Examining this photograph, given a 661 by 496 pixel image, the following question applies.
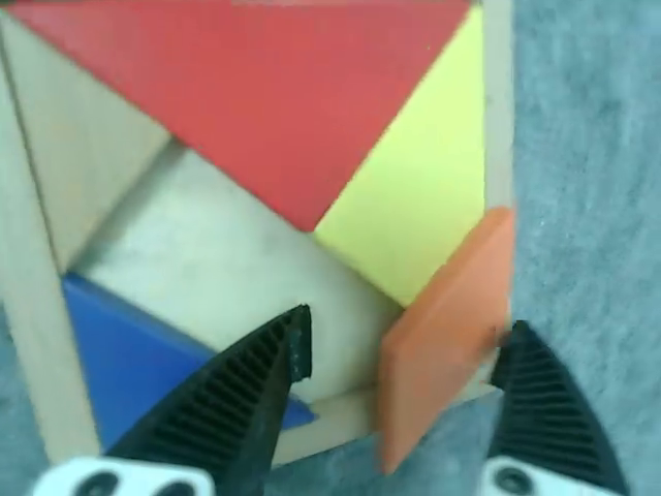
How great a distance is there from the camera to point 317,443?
0.122 m

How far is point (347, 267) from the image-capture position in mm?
121

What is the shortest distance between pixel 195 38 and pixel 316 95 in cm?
2.7

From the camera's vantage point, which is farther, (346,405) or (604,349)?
(604,349)

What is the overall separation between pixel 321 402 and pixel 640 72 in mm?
146

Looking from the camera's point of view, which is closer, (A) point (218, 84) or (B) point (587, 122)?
(A) point (218, 84)

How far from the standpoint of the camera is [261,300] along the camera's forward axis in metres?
0.114

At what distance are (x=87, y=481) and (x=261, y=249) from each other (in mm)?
57

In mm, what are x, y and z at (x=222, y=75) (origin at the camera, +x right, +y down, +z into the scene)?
(-24, -35, 95)

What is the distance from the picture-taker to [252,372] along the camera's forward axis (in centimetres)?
9.8

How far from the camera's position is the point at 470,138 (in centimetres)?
12.0

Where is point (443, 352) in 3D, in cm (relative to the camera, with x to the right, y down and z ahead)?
(2.6, 2.7, 11.9)

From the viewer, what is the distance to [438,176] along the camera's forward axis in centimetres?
11.9

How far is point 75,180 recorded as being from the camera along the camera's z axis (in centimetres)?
8.9

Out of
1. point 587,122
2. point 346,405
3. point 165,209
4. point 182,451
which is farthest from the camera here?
point 587,122

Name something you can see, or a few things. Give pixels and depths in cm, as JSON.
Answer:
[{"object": "red triangle", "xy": [270, 93], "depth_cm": 9.9}, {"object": "yellow triangle", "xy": [423, 207], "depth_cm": 11.9}]

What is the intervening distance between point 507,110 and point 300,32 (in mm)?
59

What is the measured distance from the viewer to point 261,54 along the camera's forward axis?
0.318 ft
